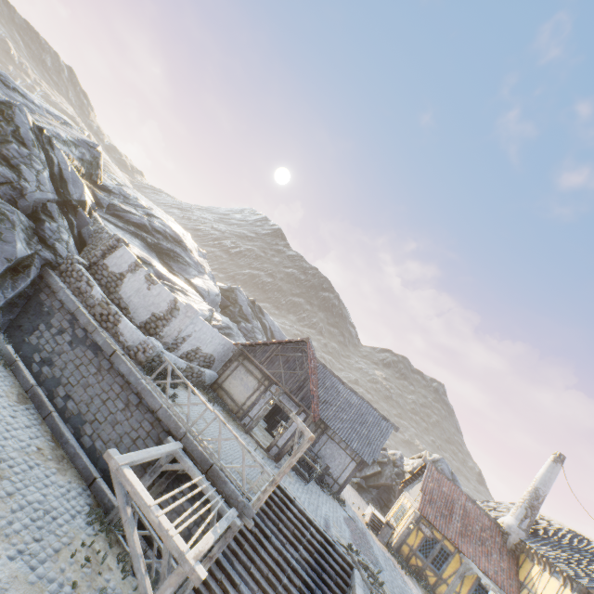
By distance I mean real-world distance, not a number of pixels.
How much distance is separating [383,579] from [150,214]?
29.6 metres

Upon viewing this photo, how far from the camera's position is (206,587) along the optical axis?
954 centimetres

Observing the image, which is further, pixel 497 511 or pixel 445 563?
pixel 497 511

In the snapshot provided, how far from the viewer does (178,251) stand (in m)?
27.5

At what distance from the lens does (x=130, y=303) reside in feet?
46.6

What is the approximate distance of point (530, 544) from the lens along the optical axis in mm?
17828

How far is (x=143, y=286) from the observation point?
14445 millimetres

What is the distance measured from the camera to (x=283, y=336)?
40156 mm

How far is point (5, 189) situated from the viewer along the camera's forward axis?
12664 mm

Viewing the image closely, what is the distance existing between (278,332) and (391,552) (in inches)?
1002

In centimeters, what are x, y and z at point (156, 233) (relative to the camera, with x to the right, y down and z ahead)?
(-1226, -554, 2589)

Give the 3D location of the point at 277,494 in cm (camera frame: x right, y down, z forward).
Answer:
(-83, 864, 1301)

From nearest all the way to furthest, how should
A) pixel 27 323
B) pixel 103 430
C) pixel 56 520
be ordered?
pixel 56 520 < pixel 103 430 < pixel 27 323

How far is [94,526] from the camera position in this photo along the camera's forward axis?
29.4 ft

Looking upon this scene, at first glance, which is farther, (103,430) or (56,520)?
(103,430)

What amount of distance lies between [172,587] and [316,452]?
15125mm

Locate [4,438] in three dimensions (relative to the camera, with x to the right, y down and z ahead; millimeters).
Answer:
(-9074, 4386, 9203)

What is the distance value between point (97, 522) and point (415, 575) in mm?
18114

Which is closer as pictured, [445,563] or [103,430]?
[103,430]

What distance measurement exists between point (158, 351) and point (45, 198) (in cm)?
915

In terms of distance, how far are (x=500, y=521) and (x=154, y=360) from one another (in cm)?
2430

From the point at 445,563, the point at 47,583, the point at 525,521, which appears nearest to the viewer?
the point at 47,583

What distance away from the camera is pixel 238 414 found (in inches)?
651
